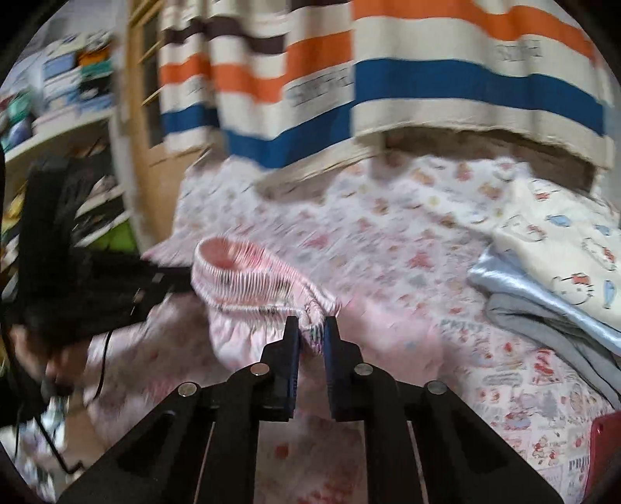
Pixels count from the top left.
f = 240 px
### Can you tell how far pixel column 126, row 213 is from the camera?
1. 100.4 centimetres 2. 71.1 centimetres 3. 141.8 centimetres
1. 100.4 centimetres

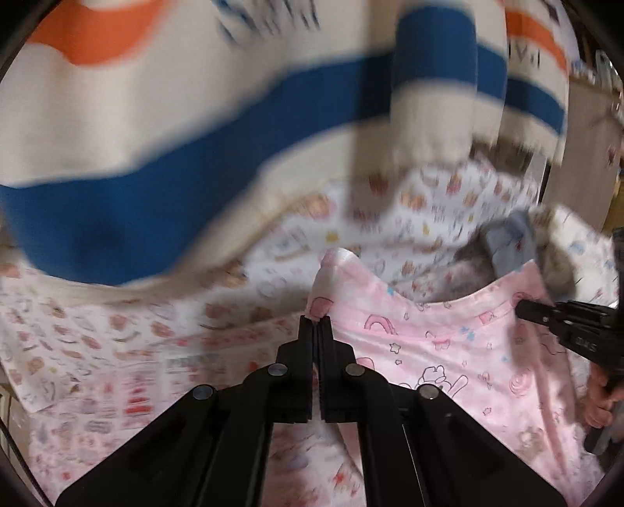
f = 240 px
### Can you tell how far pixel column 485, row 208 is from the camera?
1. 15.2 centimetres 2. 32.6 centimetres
2. 32.6 centimetres

